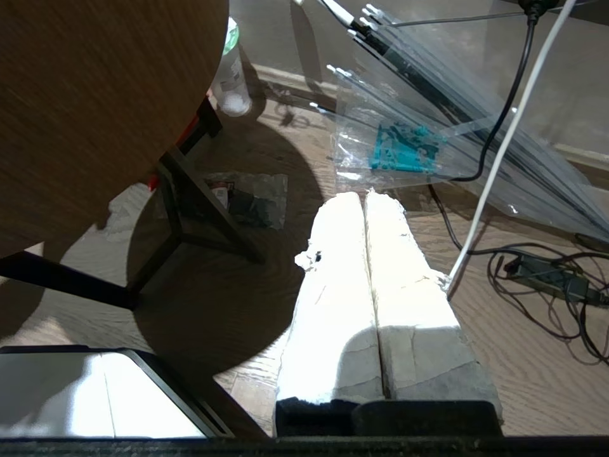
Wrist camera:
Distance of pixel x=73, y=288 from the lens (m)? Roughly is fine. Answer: Around 0.52 m.
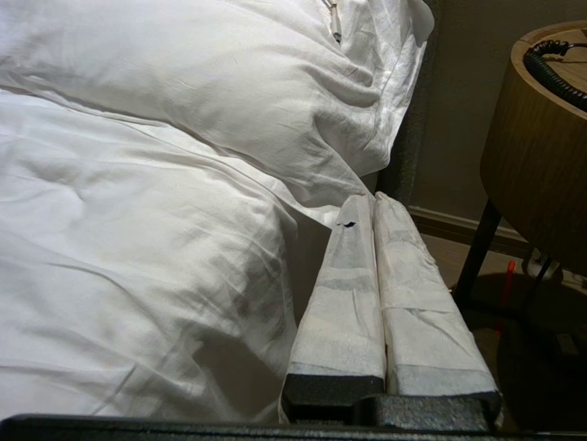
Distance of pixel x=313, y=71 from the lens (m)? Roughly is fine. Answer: Around 0.36 m.
